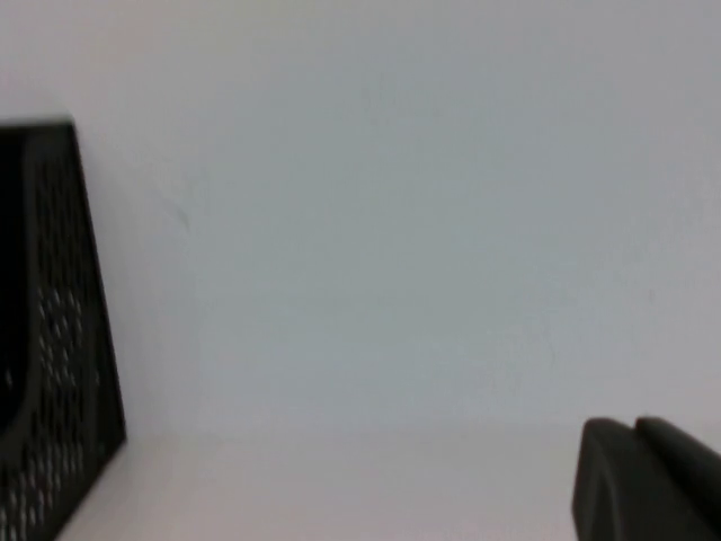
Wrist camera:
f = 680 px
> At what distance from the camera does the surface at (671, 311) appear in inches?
23.1
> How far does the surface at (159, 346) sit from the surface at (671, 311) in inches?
17.7
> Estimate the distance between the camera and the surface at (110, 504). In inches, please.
21.6
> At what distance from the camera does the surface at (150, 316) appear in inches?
24.2
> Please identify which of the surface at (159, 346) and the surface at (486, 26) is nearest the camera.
surface at (486, 26)
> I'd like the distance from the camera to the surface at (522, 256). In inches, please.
22.8
